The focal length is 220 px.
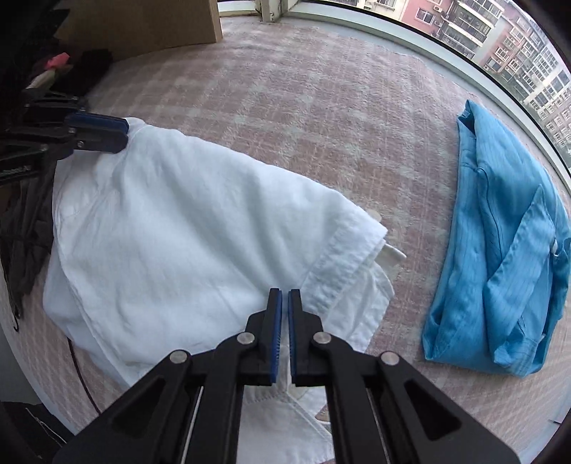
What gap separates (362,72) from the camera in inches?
7.67

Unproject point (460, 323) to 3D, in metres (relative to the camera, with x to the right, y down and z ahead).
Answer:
(0.143, 0.068, 0.127)

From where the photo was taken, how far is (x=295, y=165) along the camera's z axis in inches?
6.90

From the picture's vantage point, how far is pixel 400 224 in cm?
16.7

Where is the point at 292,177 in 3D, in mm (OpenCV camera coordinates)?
(5, -40, 138)

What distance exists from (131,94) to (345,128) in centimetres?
28.8

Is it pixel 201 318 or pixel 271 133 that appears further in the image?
pixel 271 133

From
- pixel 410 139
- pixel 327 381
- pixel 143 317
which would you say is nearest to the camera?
pixel 327 381

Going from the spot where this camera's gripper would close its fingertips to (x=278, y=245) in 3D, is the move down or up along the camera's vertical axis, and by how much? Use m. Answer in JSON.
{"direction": "up", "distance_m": 0.033}

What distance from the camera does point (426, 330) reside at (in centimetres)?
14.7

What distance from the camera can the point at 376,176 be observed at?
17.2 centimetres

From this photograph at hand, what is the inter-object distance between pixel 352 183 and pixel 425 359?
170 mm

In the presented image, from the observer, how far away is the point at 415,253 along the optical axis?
162 mm

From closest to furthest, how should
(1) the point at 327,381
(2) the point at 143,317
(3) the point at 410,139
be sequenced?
(1) the point at 327,381 < (2) the point at 143,317 < (3) the point at 410,139

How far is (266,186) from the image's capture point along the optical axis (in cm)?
13.5

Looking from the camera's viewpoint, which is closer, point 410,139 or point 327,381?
point 327,381

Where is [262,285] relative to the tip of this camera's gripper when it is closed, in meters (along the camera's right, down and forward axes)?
(-0.015, -0.009, 0.001)

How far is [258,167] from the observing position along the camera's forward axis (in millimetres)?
138

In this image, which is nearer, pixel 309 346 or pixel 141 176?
pixel 309 346

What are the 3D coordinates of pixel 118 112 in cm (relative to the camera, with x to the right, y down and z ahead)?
(-22.6, -17.3, 19.5)

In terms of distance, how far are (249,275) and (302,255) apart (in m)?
0.034

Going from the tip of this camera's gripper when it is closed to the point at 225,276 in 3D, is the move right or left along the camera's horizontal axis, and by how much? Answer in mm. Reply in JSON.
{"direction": "left", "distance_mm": 39}

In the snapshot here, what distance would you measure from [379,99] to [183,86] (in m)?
0.226

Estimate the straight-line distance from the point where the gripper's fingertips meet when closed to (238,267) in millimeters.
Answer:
36

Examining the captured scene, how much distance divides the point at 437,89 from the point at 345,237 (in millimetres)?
278

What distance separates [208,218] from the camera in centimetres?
13.5

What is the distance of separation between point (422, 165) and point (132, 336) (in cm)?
28.6
